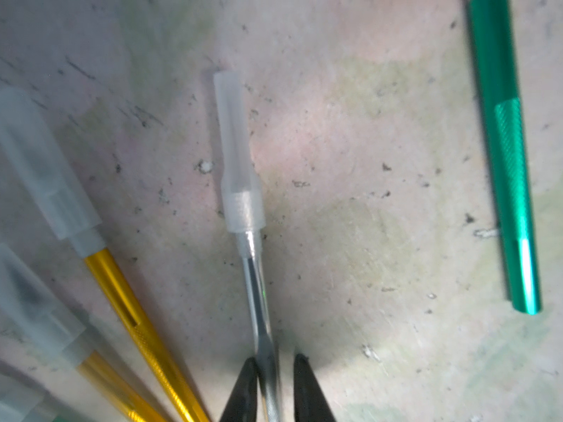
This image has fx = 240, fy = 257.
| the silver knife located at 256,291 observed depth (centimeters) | 8.1 |
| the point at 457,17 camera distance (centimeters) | 6.7 |
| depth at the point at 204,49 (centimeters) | 6.8 |
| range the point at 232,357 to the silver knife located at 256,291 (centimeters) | 2.9 |
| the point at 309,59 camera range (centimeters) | 6.9 |
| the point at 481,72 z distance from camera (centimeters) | 6.8 |
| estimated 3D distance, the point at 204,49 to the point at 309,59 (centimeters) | 2.9 |
